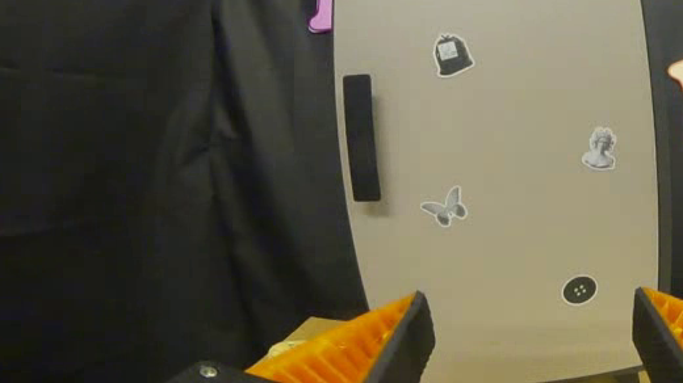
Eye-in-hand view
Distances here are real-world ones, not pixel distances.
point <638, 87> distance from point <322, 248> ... 108.6 cm.
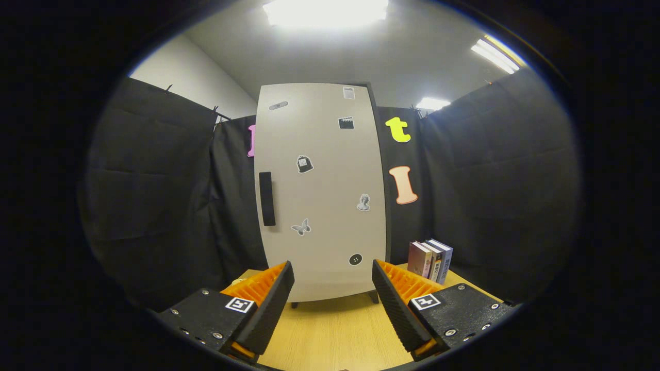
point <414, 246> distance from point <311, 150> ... 64.2 cm.
